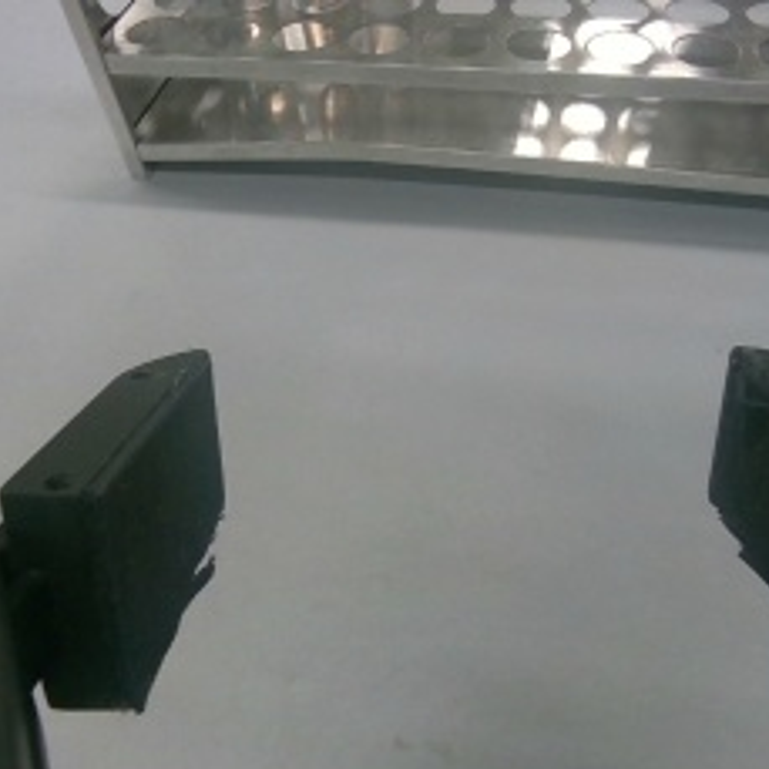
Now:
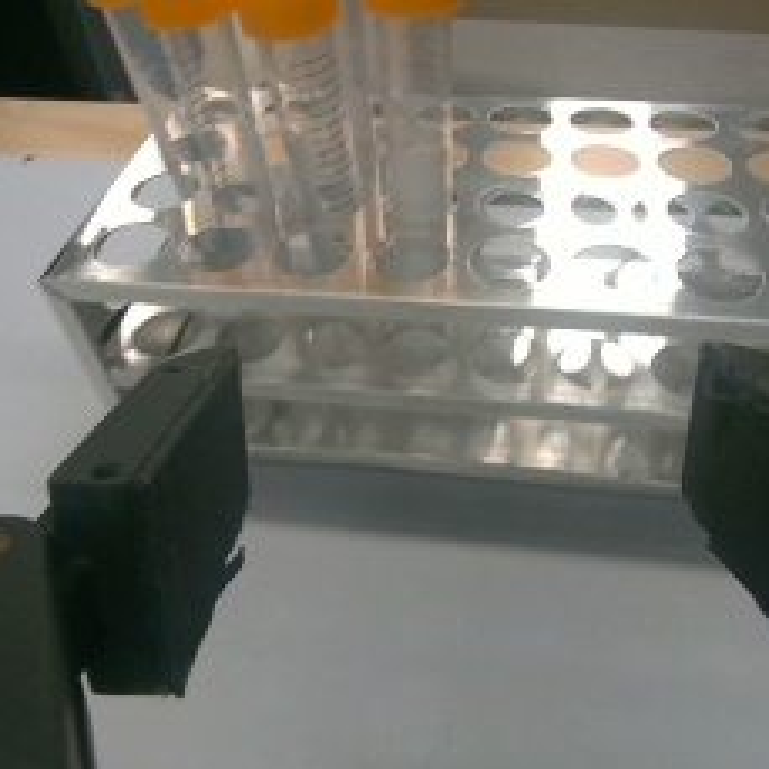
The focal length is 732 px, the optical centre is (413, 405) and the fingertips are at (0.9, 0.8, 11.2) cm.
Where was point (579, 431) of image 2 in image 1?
[606, 110]
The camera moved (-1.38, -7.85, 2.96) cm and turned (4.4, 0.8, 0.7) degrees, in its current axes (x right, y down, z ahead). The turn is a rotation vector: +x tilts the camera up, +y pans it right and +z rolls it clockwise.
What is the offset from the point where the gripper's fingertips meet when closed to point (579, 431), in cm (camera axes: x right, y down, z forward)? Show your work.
Match in image 1: (606, 110)
Lens distortion: small
Corrected for the turn = (606, 110) rotated by (-4.4, -0.8, -0.7) degrees = (587, 172)
Parallax in y = 172 − 431 = -259 px
Pixels from centre = 172 − 405 = -233 px
Depth = (focal length × move down − pixels from centre × move ahead) ÷ parallax = (732 × (-7.85) − (-233) × 2.96) ÷ (-259) = (-5746.2 − (-689.68)) ÷ (-259) = -5056.52 ÷ (-259) = 19.5 cm
Right of the camera = (x − centre x) × depth ÷ focal length = (579 − 413) × 19.5 ÷ 732 = 4.4 cm
Down from the camera = (y − centre y) × depth ÷ focal length = (431 − 405) × 19.5 ÷ 732 = 0.7 cm
From the fingertips = (right, down, depth) − fingertips = (4.4, 0.7, 19.5) − (0.9, 0.8, 11.2) = (3.5, -0.1, 8.3) cm
Would closing now pinch that exact spot? no
